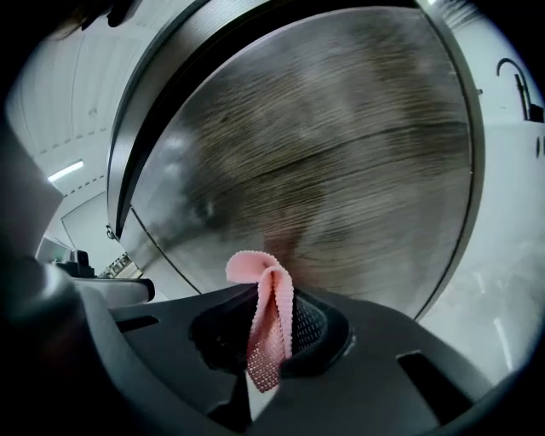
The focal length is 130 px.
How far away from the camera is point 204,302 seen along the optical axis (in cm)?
5.7

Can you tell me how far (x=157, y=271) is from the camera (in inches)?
9.44

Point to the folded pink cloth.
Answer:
(268, 317)

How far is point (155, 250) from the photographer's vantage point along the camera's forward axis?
176mm

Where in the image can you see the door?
[324,154]
